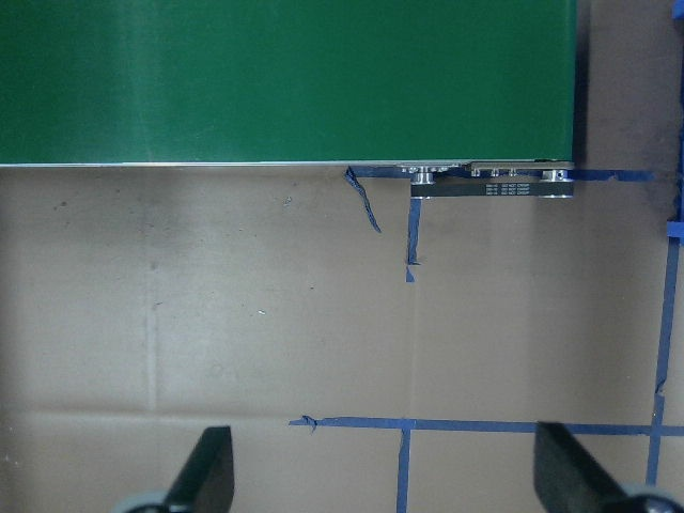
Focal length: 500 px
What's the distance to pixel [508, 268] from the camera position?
46.0 cm
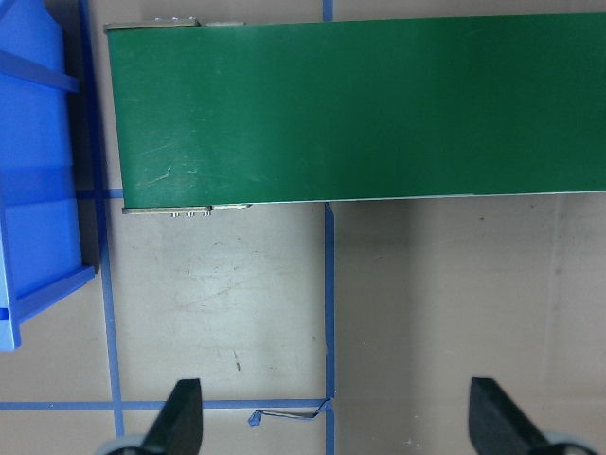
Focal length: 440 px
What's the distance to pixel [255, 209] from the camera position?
46.0 cm
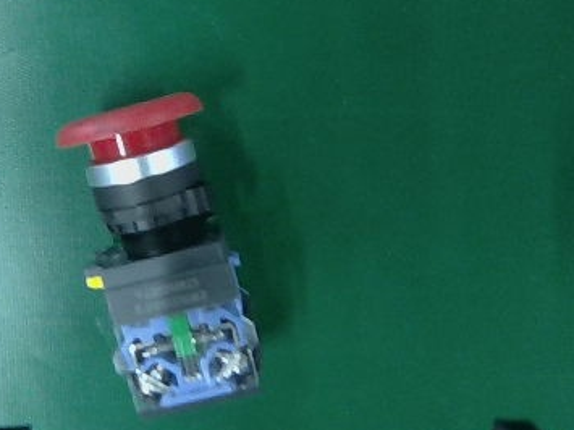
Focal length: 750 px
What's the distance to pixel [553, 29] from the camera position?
21.5 cm
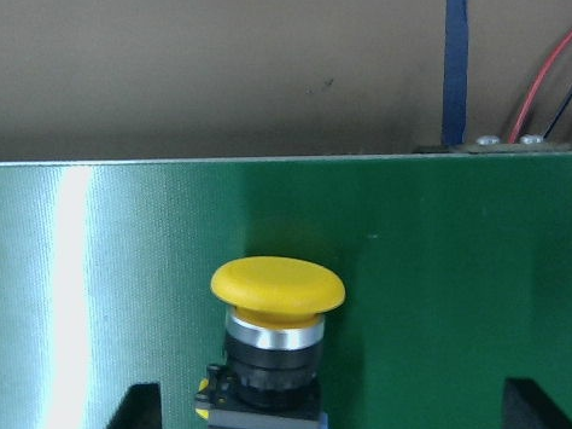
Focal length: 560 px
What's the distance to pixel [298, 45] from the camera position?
24.5 cm
